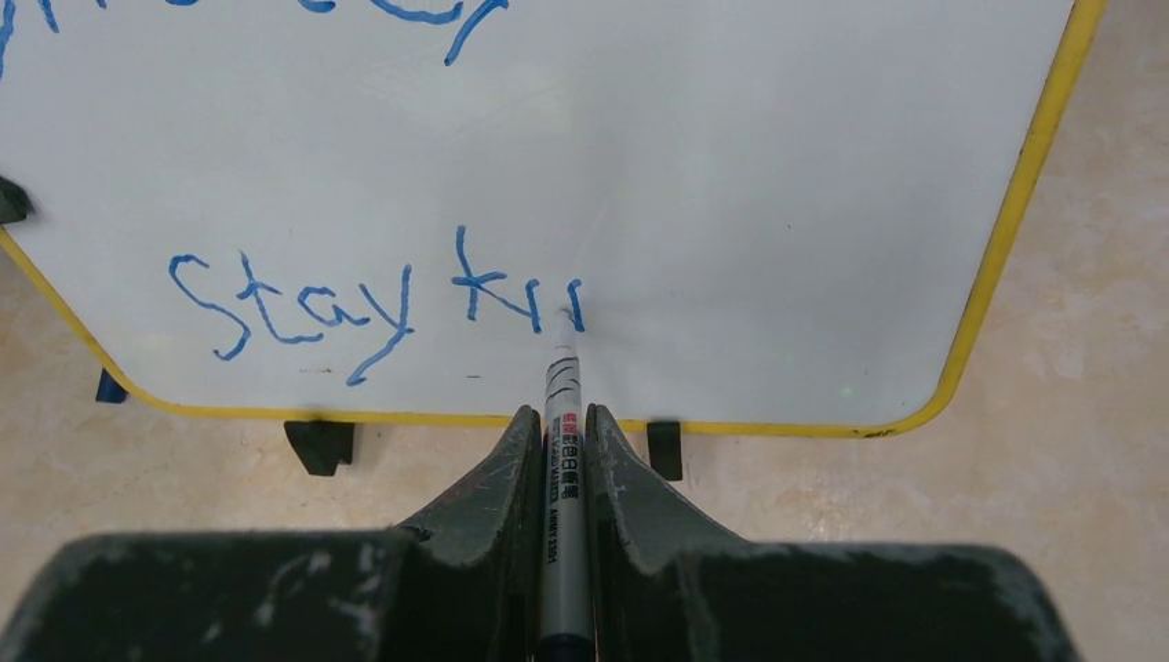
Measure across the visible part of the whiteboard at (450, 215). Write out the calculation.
Real size: about 32.4 cm
Edges: (39, 215), (998, 215)
Apparent size = 998 - 39 = 959 px
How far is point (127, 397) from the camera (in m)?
0.311
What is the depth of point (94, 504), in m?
0.300
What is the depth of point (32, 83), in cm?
18.5
